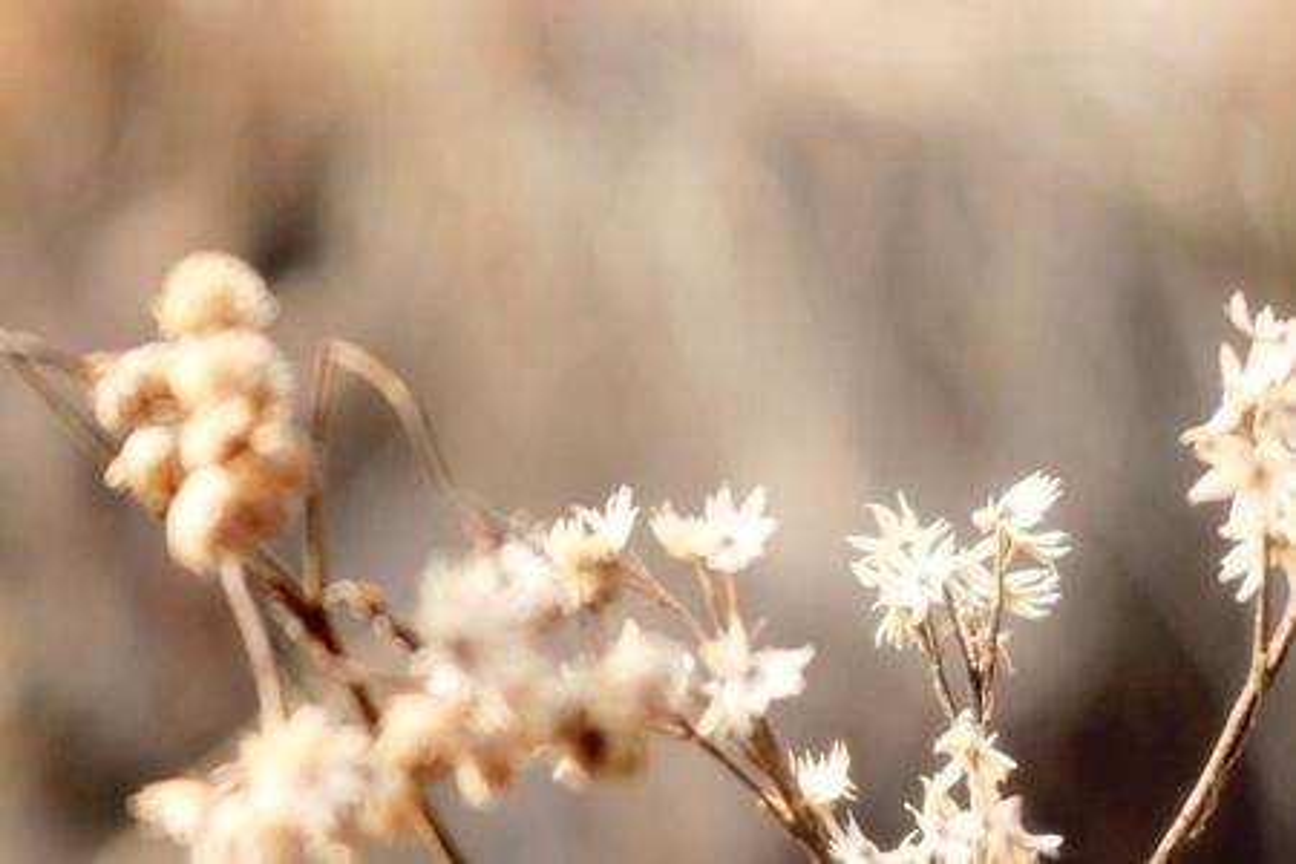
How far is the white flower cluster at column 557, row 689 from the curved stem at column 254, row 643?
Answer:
1.5 centimeters.
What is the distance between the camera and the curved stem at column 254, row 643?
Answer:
15.4 centimeters.
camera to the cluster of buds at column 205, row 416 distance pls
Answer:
15.6 centimeters.
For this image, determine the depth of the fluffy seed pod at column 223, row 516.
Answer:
15.1 centimeters.
